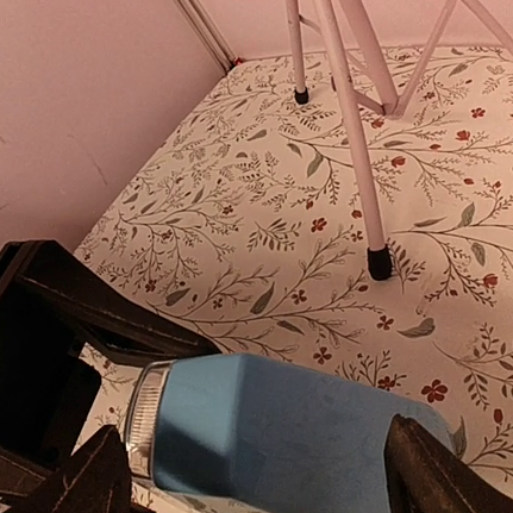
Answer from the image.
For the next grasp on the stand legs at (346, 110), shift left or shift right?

right

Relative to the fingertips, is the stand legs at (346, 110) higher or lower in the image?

higher

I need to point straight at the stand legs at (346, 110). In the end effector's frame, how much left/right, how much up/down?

66 millimeters right; 53 millimeters up

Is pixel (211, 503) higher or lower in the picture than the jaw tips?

lower

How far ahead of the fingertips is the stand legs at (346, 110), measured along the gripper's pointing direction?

222 millimeters

